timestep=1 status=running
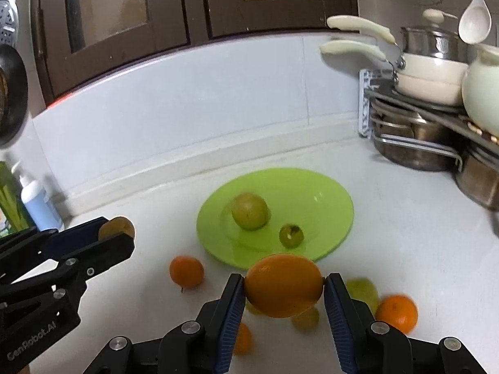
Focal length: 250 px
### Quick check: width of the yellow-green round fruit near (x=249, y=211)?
About 1.8in

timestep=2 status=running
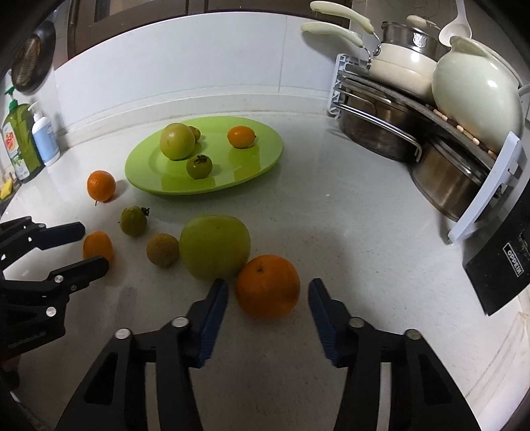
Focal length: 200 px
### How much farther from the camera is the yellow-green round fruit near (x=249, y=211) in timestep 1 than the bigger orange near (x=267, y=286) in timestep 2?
8.1in

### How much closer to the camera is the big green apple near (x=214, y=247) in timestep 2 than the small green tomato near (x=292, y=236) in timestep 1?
7.0in

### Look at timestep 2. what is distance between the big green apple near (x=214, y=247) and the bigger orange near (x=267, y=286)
About 1.5in

